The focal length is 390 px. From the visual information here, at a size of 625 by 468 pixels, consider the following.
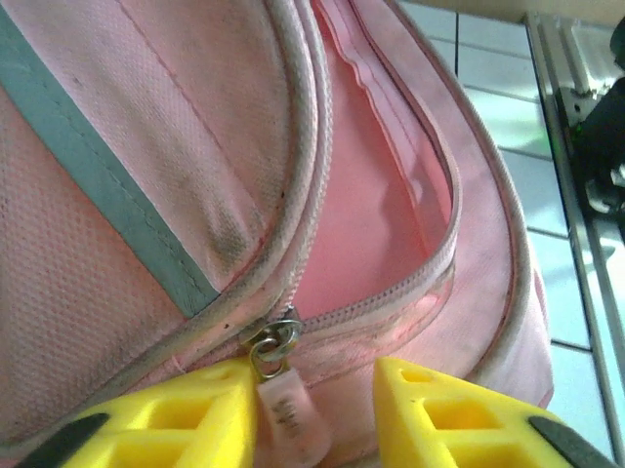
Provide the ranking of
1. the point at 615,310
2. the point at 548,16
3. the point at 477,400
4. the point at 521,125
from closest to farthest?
the point at 477,400 < the point at 615,310 < the point at 521,125 < the point at 548,16

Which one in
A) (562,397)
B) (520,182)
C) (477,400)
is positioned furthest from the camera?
(520,182)

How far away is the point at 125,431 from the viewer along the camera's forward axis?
6.0cm

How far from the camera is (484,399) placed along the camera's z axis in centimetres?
7.1

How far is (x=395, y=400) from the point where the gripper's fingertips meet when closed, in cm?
2.6

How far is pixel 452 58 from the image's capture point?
48.0 centimetres

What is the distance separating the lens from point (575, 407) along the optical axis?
241 millimetres

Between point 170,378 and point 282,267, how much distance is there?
35mm

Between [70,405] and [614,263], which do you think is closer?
[70,405]

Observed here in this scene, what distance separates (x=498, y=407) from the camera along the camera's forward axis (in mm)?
69

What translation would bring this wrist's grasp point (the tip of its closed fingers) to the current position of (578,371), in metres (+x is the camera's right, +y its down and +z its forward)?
(0.177, 0.056, 0.161)

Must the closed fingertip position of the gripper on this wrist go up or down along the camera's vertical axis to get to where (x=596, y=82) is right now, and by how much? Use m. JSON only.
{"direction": "up", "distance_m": 0.226}

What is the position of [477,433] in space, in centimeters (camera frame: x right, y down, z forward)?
(2.6, 3.1, 6.0)

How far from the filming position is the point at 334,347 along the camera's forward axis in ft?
0.284

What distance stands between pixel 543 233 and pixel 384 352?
292mm

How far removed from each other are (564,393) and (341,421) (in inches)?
9.01

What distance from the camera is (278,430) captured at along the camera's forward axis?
0.263ft

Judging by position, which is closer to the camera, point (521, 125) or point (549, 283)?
point (549, 283)

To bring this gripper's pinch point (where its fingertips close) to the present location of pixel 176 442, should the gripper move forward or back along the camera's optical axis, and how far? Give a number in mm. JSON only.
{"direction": "back", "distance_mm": 35}

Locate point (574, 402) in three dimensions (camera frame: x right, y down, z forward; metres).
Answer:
(0.168, 0.106, 0.243)

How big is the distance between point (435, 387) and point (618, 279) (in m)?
0.315

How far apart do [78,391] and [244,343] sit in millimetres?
37

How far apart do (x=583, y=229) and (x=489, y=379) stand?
29.5 cm

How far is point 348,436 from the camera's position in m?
0.089

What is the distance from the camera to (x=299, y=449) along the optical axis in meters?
0.084

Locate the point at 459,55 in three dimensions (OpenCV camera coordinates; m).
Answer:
(0.189, -0.230, 0.486)
